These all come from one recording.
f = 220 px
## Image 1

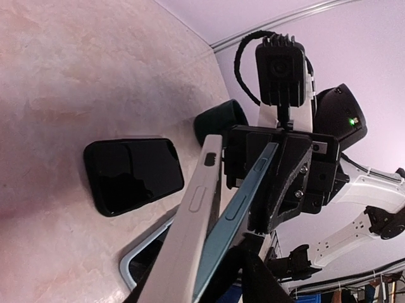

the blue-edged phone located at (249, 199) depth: 3.7 inches
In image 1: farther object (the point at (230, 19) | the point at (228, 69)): the point at (228, 69)
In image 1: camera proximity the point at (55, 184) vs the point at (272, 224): the point at (272, 224)
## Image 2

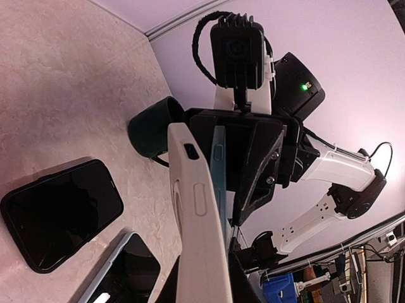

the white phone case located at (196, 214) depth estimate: 2.8 inches
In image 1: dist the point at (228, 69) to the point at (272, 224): 30.8 inches
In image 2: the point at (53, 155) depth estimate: 8.1 inches
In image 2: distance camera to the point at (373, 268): 135.0 inches
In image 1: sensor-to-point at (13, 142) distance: 5.2 inches
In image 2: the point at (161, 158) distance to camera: 17.6 inches
